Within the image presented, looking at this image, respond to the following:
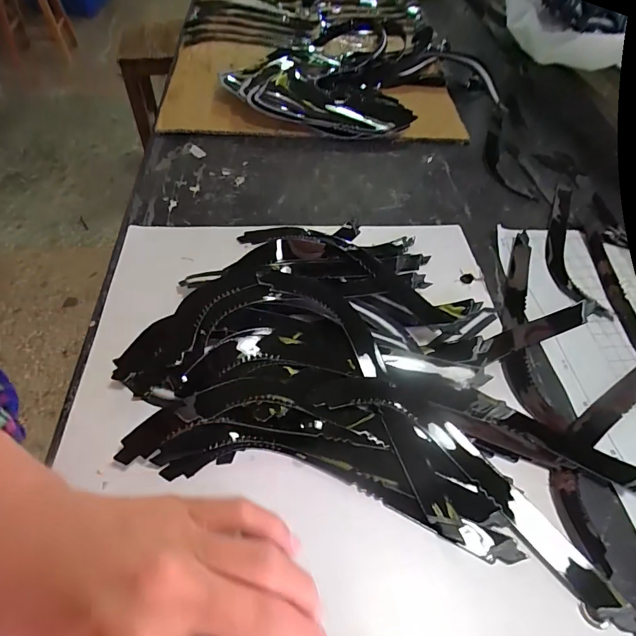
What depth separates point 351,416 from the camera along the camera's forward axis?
271 mm

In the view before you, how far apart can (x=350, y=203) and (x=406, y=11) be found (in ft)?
1.994

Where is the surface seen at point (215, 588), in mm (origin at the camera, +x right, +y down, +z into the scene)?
(-39, 103, 156)

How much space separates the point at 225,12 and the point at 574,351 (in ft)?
2.503

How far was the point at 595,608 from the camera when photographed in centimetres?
21.7

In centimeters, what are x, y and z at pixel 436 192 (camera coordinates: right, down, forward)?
(12.9, -13.6, 44.2)

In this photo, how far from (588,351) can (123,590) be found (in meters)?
0.346

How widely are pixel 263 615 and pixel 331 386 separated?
0.467 feet

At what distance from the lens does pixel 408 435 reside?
10.47 inches

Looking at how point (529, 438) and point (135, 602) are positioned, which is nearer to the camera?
point (135, 602)

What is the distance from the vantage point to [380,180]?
44.8 centimetres

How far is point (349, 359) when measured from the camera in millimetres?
288

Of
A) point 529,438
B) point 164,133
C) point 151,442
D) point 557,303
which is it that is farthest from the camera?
point 164,133

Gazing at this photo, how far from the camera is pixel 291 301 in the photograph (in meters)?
0.298

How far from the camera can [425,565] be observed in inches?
8.91

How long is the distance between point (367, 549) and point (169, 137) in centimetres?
47.5

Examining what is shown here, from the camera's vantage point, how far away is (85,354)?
29.6cm

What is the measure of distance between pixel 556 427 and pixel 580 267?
0.179 m

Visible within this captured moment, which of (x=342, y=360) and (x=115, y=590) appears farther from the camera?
(x=342, y=360)

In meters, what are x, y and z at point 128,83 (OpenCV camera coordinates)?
(-0.691, -0.855, 1.490)

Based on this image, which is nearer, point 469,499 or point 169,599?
point 169,599

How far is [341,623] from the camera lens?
0.210m

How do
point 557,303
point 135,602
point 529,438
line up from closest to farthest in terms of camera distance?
point 135,602 < point 529,438 < point 557,303
